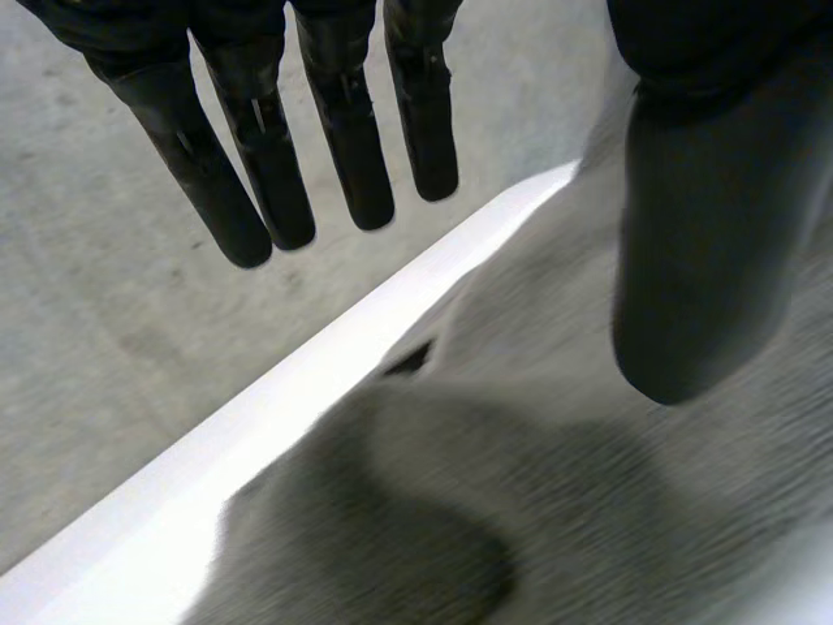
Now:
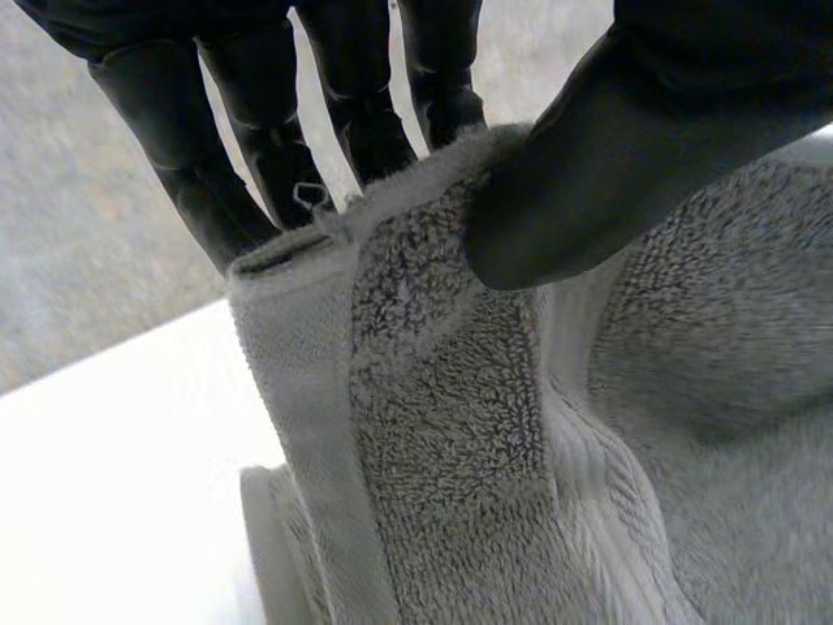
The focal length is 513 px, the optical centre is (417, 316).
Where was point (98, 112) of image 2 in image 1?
out of view
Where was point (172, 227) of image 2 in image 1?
out of view
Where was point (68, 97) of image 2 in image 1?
out of view
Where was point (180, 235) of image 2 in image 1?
out of view
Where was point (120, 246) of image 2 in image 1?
out of view
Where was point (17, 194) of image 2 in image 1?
out of view
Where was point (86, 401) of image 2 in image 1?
out of view
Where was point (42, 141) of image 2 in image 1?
out of view
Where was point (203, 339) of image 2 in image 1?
out of view
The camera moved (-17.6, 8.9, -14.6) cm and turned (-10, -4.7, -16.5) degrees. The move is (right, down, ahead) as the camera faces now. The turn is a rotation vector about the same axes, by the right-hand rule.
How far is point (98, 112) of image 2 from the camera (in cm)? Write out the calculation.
Match in image 1: out of view, so can't triangulate
Depth ~ 53.0 cm
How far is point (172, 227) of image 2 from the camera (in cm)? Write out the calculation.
Match in image 1: out of view, so can't triangulate
Depth ~ 59.1 cm
